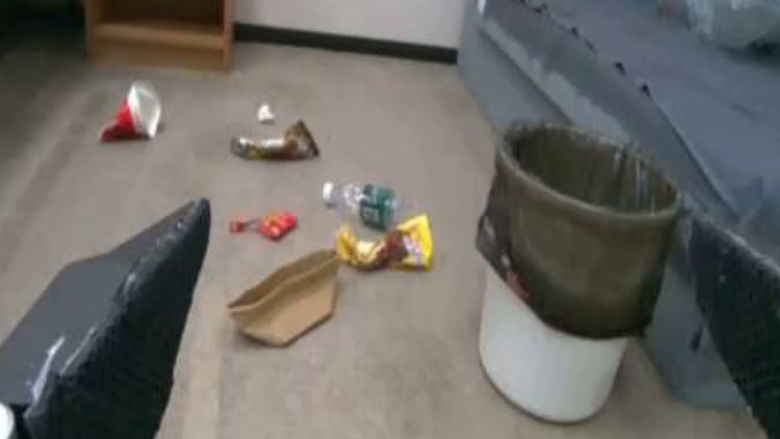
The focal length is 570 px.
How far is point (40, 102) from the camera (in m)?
1.29
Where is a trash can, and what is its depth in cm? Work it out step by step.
Pixel: (580, 216)
Endpoints: (481, 252), (656, 296)
Size in the image = √((656 − 481)² + (296 − 252)²) = 180 px
Real size ≈ 22.1 cm
Distance = focal length × real size / size in the image = 570 × 22.1 / 180 = 70.0 cm
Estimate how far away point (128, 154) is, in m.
1.17
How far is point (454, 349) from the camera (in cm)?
86.0
